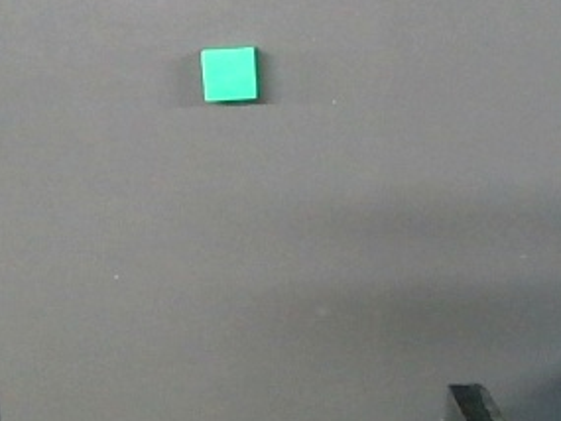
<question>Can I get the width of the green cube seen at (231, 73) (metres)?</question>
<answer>Approximately 0.04 m</answer>
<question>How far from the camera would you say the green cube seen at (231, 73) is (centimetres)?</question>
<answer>Approximately 54 cm</answer>
